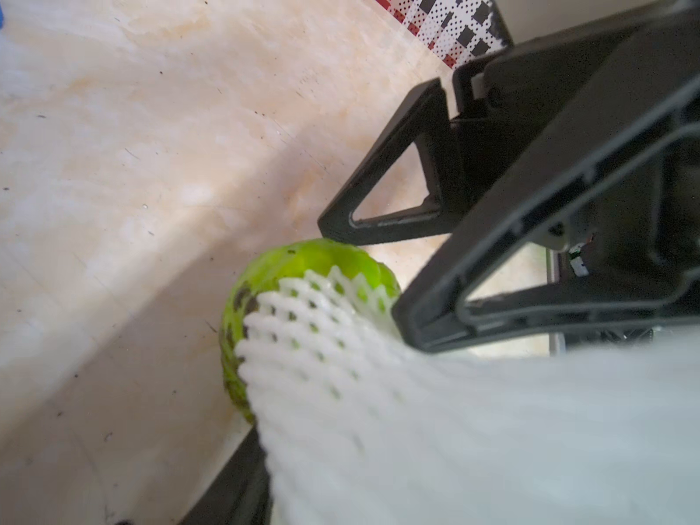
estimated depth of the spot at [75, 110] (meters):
0.149
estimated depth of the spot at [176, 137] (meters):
0.171
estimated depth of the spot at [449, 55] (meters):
0.508
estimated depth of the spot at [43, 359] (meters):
0.103
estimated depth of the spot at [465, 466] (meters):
0.050
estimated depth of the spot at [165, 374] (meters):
0.119
